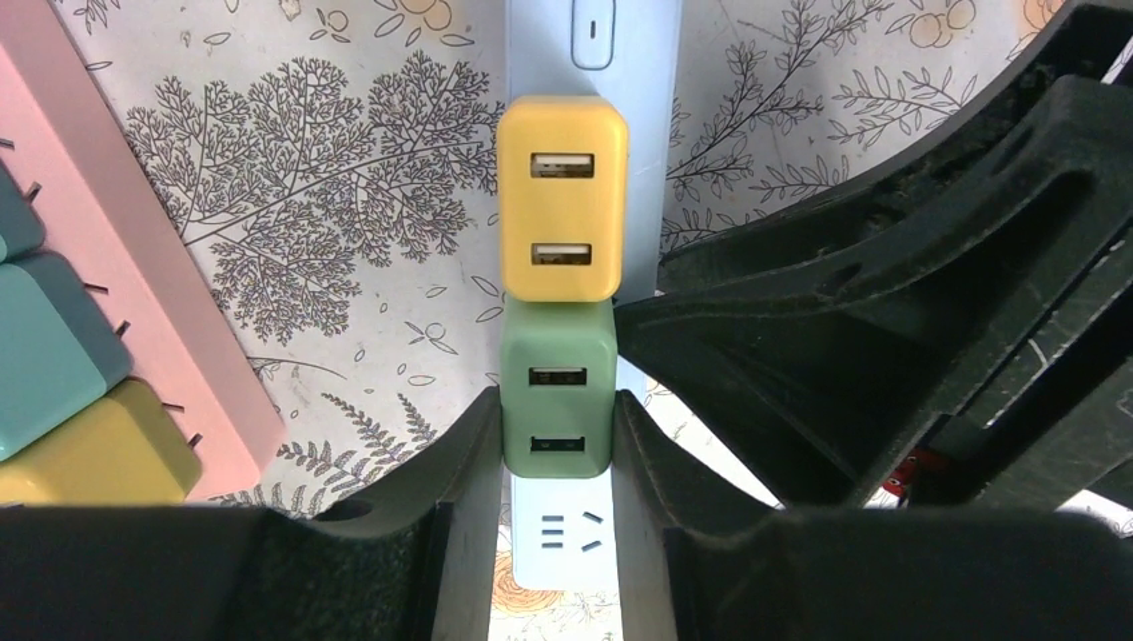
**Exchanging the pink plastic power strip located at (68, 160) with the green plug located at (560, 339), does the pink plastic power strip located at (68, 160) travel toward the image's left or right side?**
right

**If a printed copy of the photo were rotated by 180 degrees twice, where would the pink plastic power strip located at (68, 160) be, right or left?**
left

